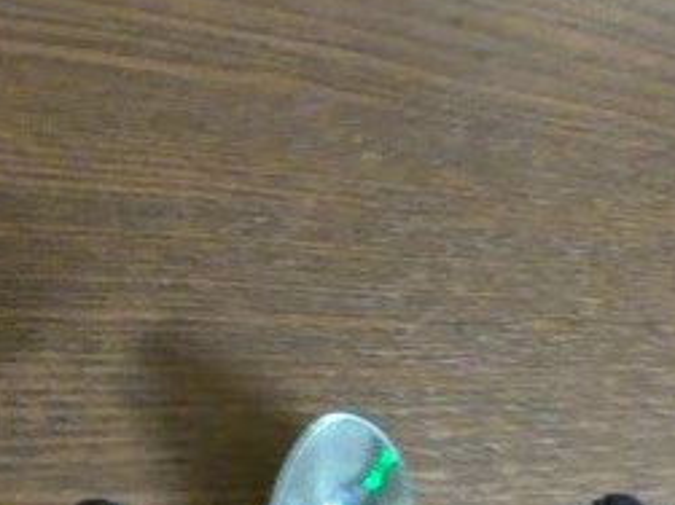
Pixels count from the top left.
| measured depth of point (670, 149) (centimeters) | 20.9 |
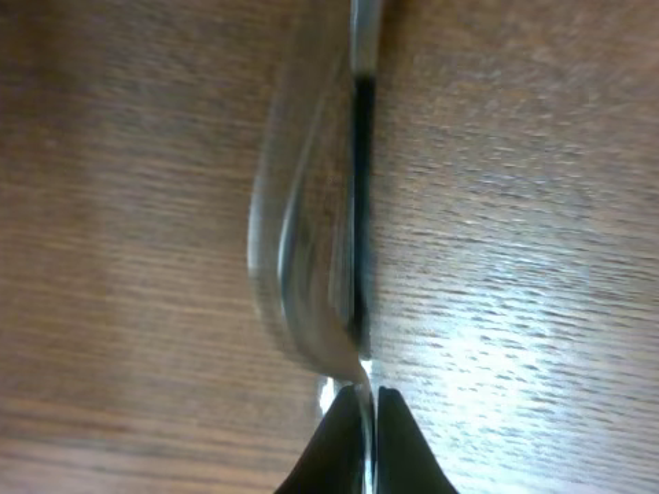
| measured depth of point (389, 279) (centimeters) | 10.2 |
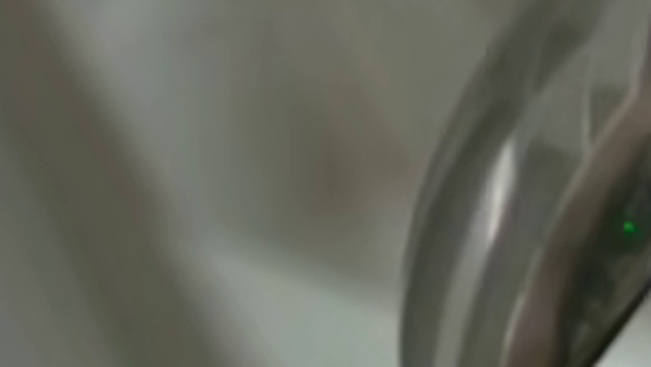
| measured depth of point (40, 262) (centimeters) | 16.5 |
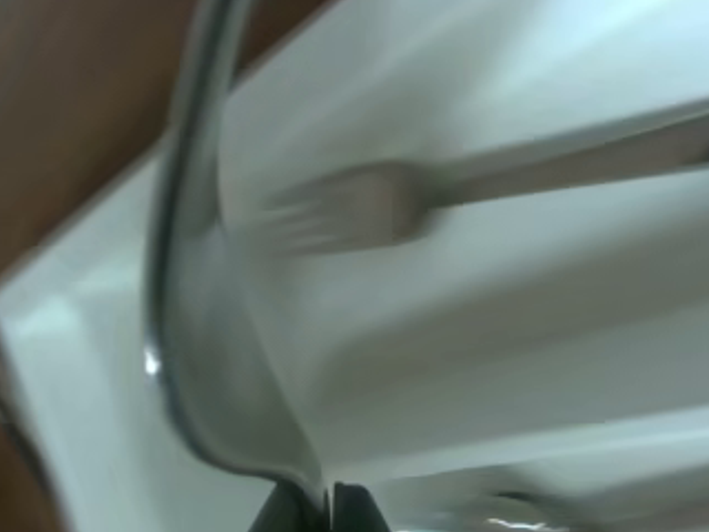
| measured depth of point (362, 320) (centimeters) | 24.9 |
